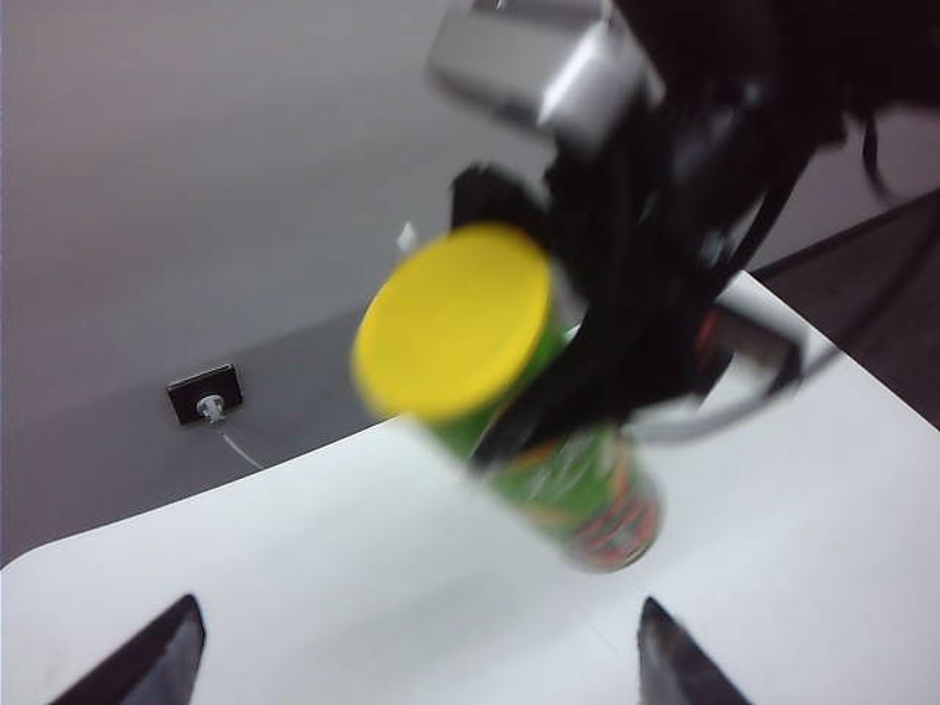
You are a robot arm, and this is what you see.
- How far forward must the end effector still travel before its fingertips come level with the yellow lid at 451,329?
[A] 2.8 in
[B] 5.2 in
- [B] 5.2 in
